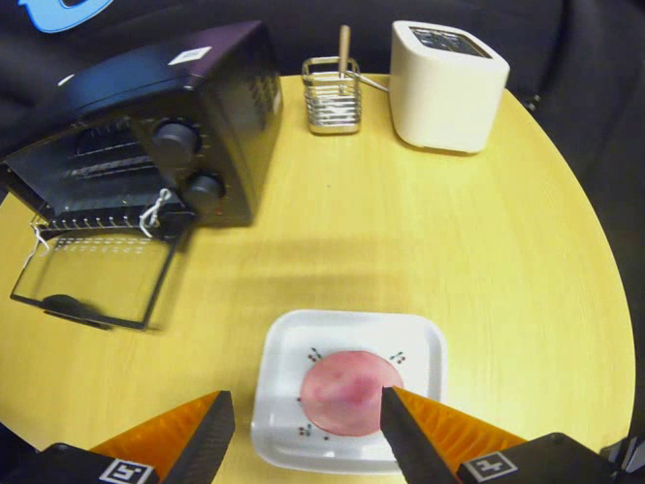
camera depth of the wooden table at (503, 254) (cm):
30.0
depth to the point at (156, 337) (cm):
28.2
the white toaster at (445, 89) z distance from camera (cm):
30.7
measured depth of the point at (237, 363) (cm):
26.2
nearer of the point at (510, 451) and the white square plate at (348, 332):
point at (510, 451)
